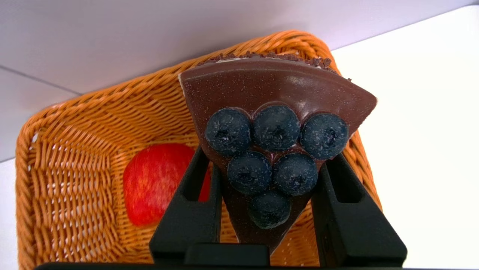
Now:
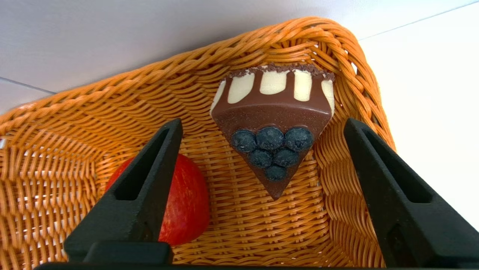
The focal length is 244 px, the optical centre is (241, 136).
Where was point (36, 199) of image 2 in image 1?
[62, 186]
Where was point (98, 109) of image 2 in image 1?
[117, 107]
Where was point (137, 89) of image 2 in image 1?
[151, 90]
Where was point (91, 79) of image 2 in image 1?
[113, 82]
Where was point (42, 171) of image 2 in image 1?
[66, 163]
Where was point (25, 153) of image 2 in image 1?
[53, 147]
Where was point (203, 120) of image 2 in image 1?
hidden
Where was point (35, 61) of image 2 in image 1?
[72, 67]
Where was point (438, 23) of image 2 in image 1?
[405, 33]
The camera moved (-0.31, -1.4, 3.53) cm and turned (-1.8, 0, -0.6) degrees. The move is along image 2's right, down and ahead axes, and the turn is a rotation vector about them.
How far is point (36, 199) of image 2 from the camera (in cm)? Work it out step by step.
In image 1: (62, 186)
Lens distortion: small
Corrected for the turn = (62, 186) rotated by (1.8, 0, 0.6) degrees = (63, 176)
Parallax in x = 63 − 36 = 27 px
Pixels from centre = 63 − 241 = -178 px
Depth = (focal length × move right − pixels from centre × move ahead) ÷ parallax = (244 × (-0.31) − (-178) × 3.53) ÷ 27 = (-75.64 − (-628.34)) ÷ 27 = 552.7 ÷ 27 = 20.5 cm
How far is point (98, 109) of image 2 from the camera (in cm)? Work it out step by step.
In image 1: (117, 107)
Lens distortion: small
Corrected for the turn = (117, 107) rotated by (1.8, 0, 0.6) degrees = (117, 98)
Parallax in x = 117 − 98 = 19 px
Pixels from centre = 117 − 241 = -124 px
Depth = (focal length × move right − pixels from centre × move ahead) ÷ parallax = (244 × (-0.31) − (-124) × 3.53) ÷ 19 = (-75.64 − (-437.72)) ÷ 19 = 362.08 ÷ 19 = 19.1 cm
